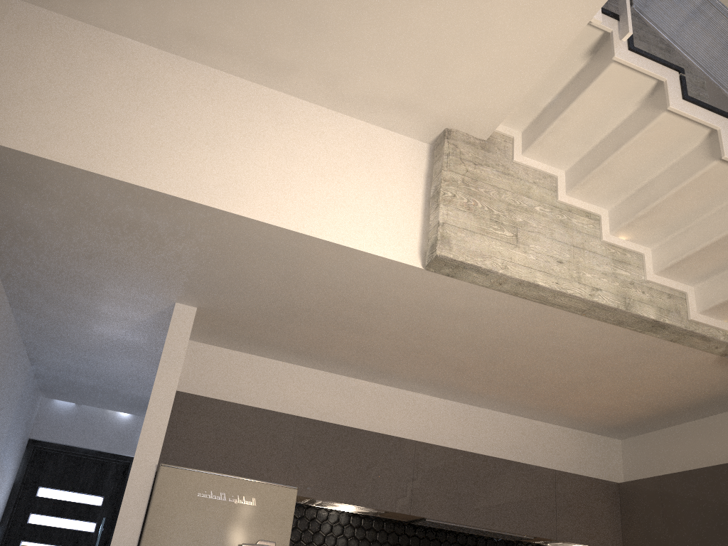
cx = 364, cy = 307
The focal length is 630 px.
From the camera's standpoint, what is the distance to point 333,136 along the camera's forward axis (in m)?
3.42

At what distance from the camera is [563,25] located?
2.83 m

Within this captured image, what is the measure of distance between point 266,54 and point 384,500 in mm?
2935

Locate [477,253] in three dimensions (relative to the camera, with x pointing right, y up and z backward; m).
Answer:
(0.58, 0.28, -3.24)

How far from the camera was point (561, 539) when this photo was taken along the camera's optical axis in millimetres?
4729

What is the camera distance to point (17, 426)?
19.0 ft

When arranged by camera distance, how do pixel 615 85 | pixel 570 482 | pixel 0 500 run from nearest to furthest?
1. pixel 615 85
2. pixel 570 482
3. pixel 0 500

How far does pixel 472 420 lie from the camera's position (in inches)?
206

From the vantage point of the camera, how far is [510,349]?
414 centimetres

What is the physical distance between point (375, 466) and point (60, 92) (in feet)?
9.80

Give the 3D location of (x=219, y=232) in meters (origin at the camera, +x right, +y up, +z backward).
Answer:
(-0.74, 0.38, -3.20)

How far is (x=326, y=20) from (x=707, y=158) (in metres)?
1.94

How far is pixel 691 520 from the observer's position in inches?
172

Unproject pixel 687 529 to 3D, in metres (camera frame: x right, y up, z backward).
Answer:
(2.25, -1.54, -4.38)

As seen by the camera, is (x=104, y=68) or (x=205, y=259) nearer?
(x=104, y=68)

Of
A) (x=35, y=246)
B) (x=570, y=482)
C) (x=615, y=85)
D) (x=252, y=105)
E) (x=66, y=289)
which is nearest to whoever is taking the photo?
(x=615, y=85)

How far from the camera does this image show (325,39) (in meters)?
3.06

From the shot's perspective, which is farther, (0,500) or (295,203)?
(0,500)

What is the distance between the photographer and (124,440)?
6.81m

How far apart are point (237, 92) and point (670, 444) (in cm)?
432

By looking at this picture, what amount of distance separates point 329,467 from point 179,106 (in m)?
2.49

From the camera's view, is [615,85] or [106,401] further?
[106,401]

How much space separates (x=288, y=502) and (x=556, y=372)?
6.67ft
